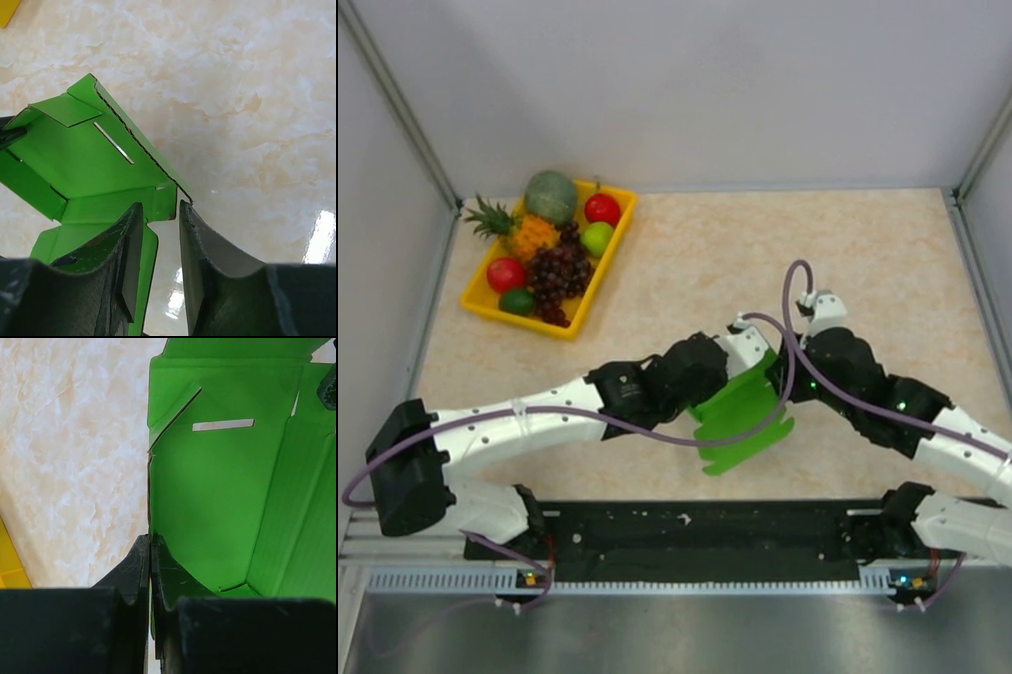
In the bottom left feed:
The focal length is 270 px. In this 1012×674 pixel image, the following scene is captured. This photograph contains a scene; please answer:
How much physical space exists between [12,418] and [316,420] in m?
0.423

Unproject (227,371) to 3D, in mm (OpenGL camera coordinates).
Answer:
(25, 58, -119)

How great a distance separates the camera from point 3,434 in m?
0.413

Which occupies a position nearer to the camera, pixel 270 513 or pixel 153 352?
pixel 270 513

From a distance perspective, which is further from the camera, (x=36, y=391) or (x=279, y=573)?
(x=36, y=391)

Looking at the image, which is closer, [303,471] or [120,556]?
[303,471]

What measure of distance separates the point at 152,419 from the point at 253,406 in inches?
2.06

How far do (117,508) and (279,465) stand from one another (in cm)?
21.7

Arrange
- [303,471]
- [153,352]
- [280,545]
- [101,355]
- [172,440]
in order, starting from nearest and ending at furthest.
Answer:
1. [172,440]
2. [303,471]
3. [280,545]
4. [153,352]
5. [101,355]

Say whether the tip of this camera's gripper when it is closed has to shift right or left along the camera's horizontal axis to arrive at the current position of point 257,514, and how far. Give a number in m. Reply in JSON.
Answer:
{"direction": "right", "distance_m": 0.066}

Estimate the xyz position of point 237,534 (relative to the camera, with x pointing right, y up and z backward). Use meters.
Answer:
(0.044, -0.019, -0.178)

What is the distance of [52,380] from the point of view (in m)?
0.376

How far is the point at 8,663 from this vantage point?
0.028 meters

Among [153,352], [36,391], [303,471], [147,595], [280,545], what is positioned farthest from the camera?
[36,391]

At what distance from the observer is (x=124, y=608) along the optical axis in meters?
0.041

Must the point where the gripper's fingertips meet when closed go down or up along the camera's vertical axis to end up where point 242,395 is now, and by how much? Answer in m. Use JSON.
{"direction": "up", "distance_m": 0.071}

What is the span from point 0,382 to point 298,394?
0.456m

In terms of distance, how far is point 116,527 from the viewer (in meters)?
0.337

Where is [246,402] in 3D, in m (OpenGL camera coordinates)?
(0.038, 0.050, -0.133)

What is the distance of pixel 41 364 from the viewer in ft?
1.260

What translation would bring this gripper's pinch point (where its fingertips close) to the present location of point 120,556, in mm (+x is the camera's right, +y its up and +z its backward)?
(-50, -42, -186)

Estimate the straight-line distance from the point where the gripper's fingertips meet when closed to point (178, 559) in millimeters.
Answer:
27

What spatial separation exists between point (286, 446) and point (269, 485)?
2.5 cm

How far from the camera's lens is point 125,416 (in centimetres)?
33.2

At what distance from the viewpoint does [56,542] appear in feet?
1.221

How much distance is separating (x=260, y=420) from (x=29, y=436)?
36.1 centimetres

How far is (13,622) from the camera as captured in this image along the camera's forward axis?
0.100 ft
